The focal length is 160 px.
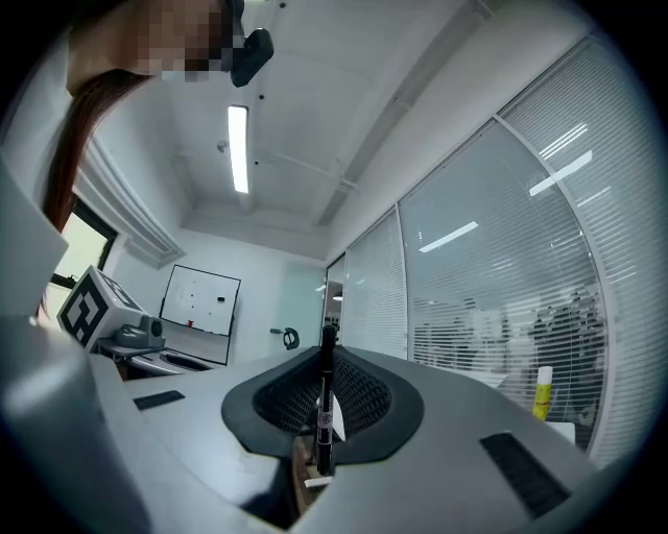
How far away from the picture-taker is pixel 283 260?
277.9 cm

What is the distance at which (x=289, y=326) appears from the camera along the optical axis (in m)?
2.47

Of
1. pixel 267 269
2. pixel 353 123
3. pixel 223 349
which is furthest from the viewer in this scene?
pixel 267 269

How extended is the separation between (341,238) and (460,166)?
190.6 cm

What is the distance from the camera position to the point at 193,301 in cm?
183.7

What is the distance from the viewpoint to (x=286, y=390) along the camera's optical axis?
0.07 metres

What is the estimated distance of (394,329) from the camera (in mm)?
1117

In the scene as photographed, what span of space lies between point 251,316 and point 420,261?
2474 mm

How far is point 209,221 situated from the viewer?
249.5 centimetres

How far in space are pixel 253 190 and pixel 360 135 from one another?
2046 millimetres

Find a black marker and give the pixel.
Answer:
(324, 403)

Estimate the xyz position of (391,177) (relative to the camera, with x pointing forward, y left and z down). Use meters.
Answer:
(1.544, -0.639, -0.970)

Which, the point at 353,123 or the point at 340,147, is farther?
the point at 340,147

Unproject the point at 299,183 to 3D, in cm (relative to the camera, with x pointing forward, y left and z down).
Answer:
(246.9, 59.1, -141.3)

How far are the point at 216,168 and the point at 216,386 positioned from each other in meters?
3.14

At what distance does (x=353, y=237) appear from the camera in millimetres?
2156

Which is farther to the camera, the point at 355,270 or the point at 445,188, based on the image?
the point at 355,270

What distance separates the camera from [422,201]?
1.12 m
